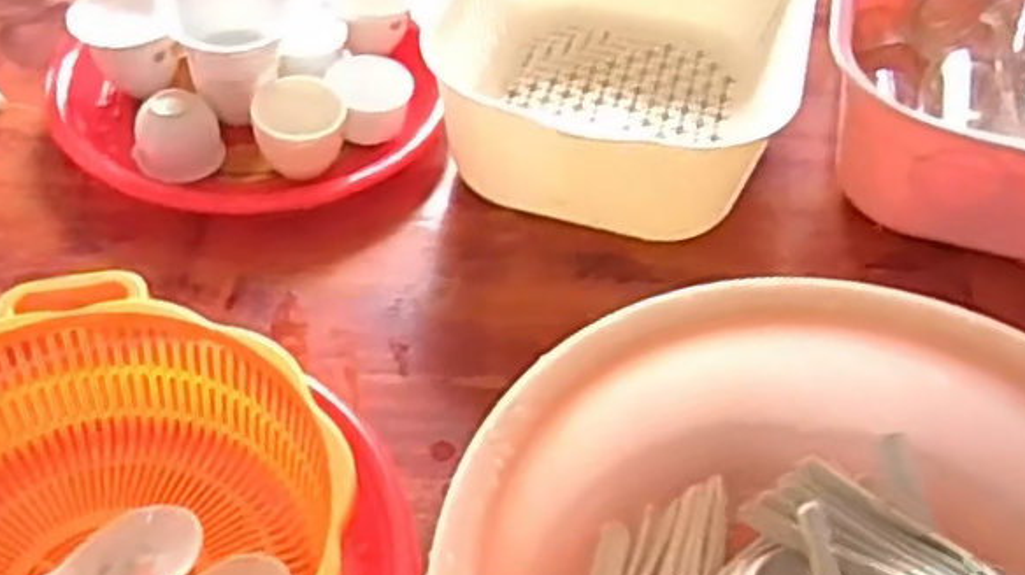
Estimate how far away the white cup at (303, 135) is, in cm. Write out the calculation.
Endpoints: (297, 75), (297, 181)
True size ≈ 6.5 cm
Size in pixels = 181 − 75 = 106 px
Focal length ≈ 1130 px
Distance from the camera = focal length × true size ÷ size in pixels = 1130 × 6.5 ÷ 106 = 69.3 cm
